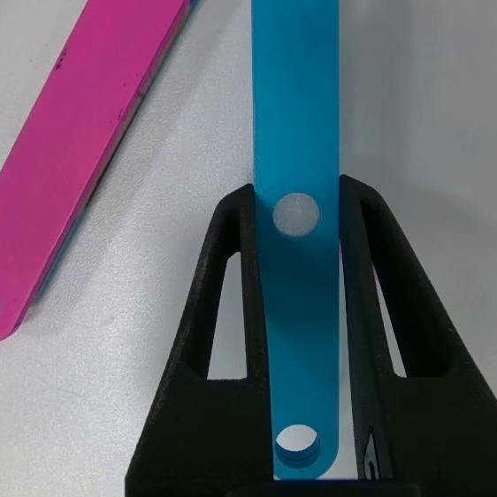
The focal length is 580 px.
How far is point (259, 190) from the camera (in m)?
0.13
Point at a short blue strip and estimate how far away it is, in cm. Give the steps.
Position in the image: (296, 79)
Edge pixels: (256, 200), (338, 200)
Size in the image = 338 - 256 = 82 px
Real size ≈ 1.8 cm
Depth = focal length × real size / size in the image = 580 × 1.8 / 82 = 12.7 cm
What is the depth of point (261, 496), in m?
0.07
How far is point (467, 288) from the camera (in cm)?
14.3
